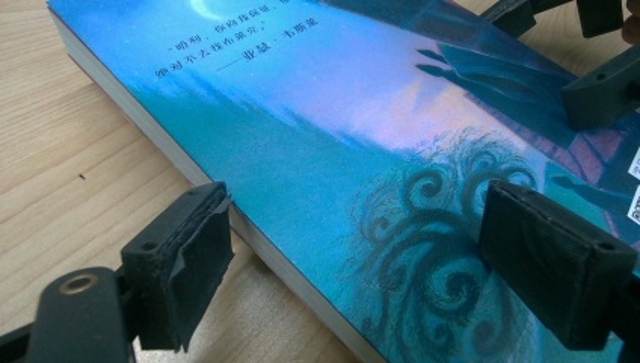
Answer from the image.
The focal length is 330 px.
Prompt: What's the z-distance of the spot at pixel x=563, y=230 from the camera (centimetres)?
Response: 6.5 centimetres

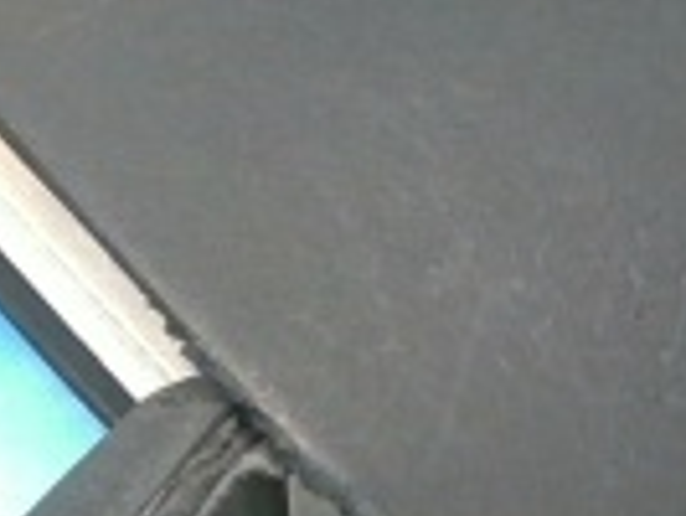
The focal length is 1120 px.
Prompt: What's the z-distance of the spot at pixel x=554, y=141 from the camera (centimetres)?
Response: 10.0 centimetres

